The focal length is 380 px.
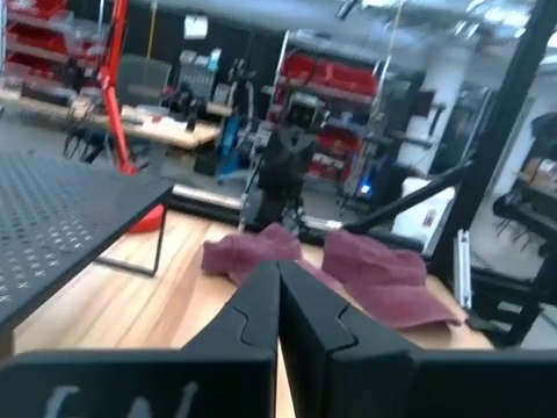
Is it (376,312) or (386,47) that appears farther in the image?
(386,47)

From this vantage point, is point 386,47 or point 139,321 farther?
point 386,47

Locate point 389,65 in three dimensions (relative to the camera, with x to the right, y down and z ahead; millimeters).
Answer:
(1223, -1597, 4315)

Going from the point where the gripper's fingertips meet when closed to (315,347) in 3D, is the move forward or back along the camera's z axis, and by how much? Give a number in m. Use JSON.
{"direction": "back", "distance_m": 0.044}

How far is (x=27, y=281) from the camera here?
0.219 meters

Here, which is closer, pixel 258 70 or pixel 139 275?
pixel 139 275

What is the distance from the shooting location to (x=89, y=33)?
3.845 meters

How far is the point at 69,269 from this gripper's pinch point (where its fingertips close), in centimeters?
20.1

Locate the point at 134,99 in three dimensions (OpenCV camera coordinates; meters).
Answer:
(-1.298, -0.984, 3.267)

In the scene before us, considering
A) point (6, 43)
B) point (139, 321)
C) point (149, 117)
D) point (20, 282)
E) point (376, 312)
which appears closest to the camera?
point (20, 282)

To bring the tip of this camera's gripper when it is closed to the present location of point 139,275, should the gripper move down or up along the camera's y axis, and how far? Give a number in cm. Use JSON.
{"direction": "down", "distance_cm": 7.4}

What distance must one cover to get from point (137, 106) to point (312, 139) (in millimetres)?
3114

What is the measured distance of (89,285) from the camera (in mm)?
460

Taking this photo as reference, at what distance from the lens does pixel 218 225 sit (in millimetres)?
764

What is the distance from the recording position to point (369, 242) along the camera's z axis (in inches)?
26.58

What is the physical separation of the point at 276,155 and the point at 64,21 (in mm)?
4383

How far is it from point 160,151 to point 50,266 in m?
2.239

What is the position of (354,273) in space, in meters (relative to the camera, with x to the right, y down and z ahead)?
(0.123, 0.106, 0.629)

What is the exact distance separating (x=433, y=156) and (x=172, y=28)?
130.30 inches

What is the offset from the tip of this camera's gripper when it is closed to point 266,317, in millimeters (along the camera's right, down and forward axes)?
(-2, 0, -40)

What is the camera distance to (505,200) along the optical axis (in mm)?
1023

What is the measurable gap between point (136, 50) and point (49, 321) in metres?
4.600

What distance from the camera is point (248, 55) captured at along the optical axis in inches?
169.54

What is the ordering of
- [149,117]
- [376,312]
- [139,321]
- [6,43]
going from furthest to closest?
[6,43] → [149,117] → [376,312] → [139,321]

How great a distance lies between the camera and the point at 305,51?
4.266 metres

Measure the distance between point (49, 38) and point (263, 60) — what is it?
7.708 ft

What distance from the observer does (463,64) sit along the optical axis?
4.278 meters
